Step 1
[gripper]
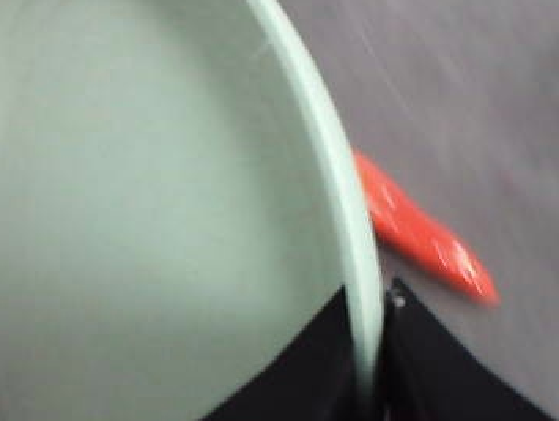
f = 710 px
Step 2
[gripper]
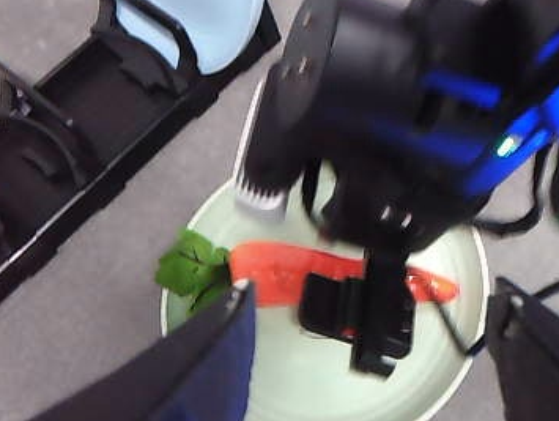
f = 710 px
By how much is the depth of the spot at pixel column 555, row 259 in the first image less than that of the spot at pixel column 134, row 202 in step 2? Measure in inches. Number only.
2.9

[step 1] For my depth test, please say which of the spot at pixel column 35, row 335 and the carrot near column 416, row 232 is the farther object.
carrot near column 416, row 232

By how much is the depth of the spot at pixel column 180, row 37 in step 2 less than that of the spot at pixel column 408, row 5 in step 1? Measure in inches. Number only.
4.1

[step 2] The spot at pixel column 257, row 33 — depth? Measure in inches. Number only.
21.1

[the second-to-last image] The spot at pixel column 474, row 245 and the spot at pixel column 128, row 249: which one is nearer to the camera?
spot at pixel column 128, row 249

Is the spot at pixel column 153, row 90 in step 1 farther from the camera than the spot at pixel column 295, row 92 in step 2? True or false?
False.

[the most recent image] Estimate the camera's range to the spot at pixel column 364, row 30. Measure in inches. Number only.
9.2

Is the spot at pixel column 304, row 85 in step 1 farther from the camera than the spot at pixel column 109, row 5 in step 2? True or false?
False.

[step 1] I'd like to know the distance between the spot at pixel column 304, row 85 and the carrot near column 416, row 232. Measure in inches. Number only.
13.4

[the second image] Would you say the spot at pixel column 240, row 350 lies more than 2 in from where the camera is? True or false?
True.

